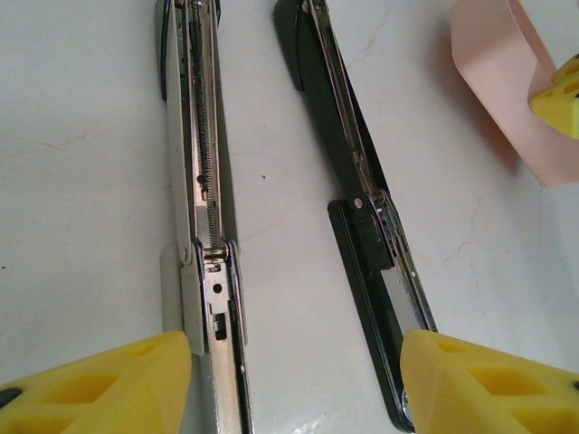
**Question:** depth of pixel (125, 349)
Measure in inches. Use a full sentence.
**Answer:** Relative to the camera, pixel (125, 349) sits at a depth of 3.1in.

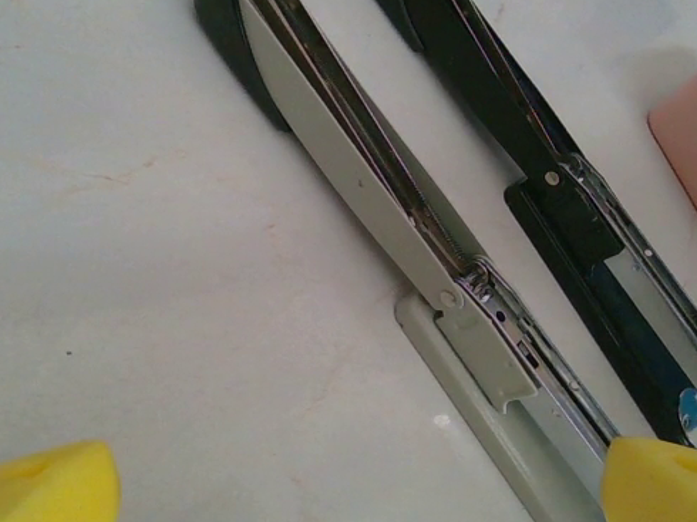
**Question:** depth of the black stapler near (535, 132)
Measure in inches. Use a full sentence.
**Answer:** Relative to the camera, the black stapler near (535, 132) sits at a depth of 9.1in.

